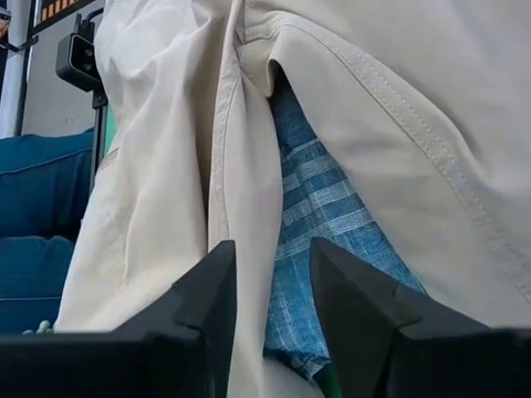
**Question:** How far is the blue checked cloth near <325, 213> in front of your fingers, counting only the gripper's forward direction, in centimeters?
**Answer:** approx. 7.9 cm

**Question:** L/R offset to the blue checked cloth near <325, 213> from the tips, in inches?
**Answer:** right by 1.5 in

